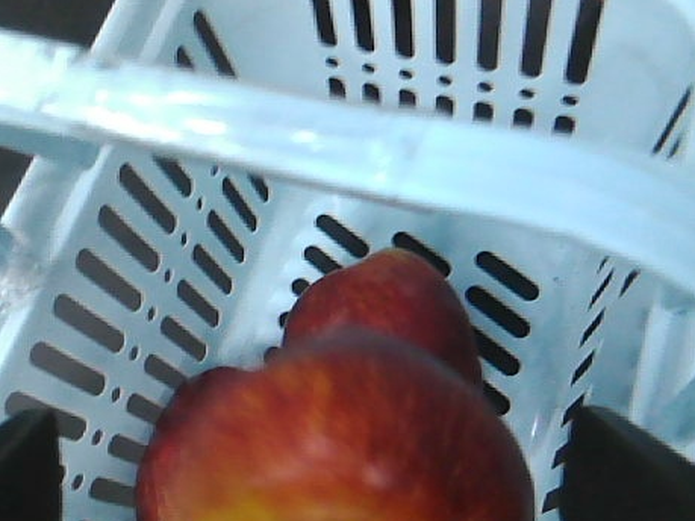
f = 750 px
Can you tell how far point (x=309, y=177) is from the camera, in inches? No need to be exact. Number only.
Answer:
4
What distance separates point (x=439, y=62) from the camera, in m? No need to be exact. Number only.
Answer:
0.30
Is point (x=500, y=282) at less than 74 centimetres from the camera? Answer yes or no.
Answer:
Yes.
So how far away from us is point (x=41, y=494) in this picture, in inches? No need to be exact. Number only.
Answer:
4
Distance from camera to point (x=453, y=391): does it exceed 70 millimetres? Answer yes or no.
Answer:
Yes.
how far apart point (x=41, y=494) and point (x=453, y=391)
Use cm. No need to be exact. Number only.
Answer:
8
